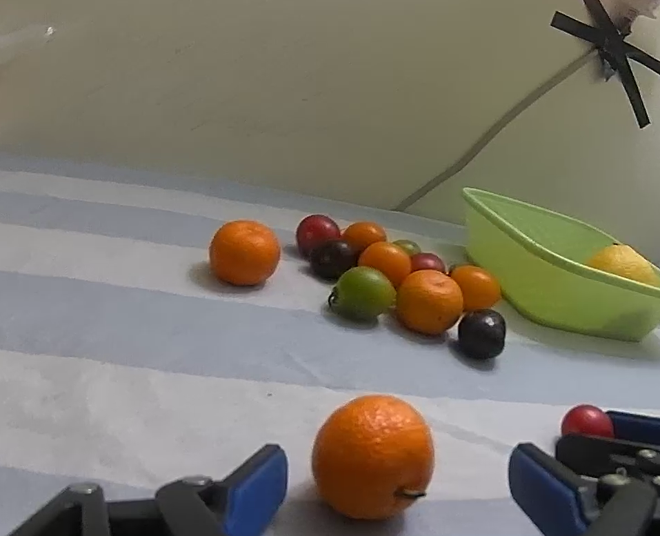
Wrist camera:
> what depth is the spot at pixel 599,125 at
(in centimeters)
54.8 cm
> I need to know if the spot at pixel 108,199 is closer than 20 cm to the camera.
No
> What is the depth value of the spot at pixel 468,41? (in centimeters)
48.0 cm
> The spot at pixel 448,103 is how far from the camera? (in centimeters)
50.9 cm
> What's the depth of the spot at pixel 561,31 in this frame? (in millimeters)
486 mm
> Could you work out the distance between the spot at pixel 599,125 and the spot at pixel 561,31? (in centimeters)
13.2 cm
